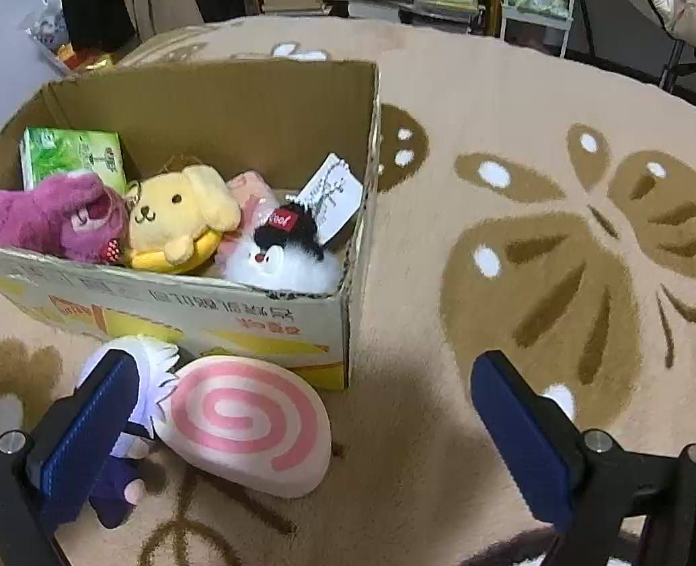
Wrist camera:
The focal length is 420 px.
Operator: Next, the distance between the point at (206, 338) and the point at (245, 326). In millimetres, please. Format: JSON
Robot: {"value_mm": 33}
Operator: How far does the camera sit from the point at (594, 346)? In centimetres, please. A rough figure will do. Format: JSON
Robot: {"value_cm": 23}
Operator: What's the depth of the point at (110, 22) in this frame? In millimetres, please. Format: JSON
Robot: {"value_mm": 808}
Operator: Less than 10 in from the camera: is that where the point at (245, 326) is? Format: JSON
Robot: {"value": true}
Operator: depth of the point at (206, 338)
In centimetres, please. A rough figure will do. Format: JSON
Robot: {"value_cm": 18}
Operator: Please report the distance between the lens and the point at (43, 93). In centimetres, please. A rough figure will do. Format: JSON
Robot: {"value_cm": 22}
